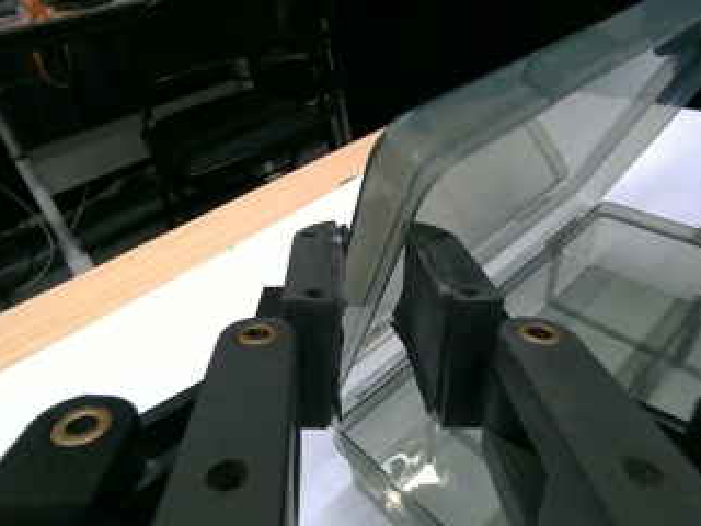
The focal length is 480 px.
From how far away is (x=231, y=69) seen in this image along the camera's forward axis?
60.86 inches

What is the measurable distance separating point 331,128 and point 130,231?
0.881m

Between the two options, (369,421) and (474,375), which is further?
(369,421)

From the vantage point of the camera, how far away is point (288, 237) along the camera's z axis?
346 millimetres

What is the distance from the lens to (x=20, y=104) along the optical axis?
1.314 metres

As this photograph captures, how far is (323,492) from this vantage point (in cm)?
19.3

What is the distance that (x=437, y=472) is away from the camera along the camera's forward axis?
19.3 centimetres

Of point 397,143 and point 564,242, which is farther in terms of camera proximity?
point 564,242

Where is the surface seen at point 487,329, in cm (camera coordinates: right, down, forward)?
(2.3, 1.1, 8.1)

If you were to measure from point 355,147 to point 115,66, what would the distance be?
1312 millimetres

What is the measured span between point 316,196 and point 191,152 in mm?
751

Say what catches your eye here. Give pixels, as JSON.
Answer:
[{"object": "lid", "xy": [533, 143]}]

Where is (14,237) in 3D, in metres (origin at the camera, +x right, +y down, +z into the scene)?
(-1.208, -0.091, 1.667)

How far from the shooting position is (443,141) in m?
0.084

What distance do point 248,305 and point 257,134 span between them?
903mm

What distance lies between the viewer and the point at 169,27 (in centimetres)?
89.4

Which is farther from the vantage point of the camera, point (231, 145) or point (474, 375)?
point (231, 145)

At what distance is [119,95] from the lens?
1494 mm
